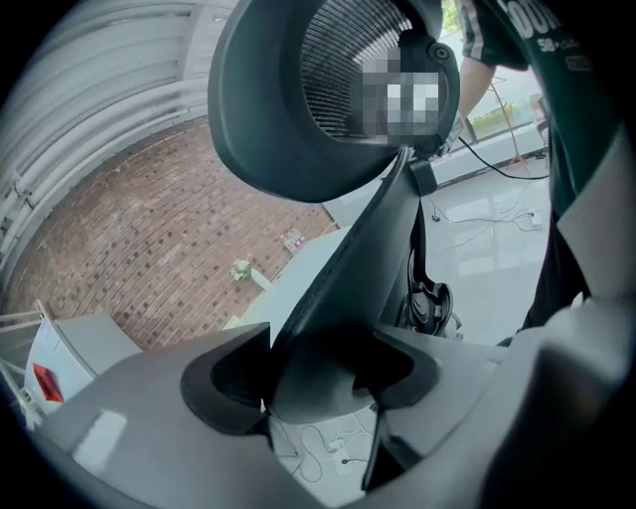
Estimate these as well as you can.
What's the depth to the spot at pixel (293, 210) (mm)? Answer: Around 1580 millimetres.
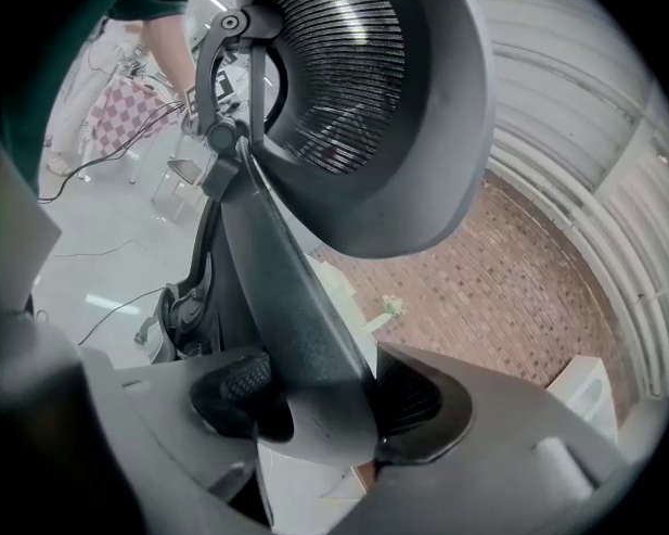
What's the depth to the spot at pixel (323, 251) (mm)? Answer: Around 1723 millimetres.
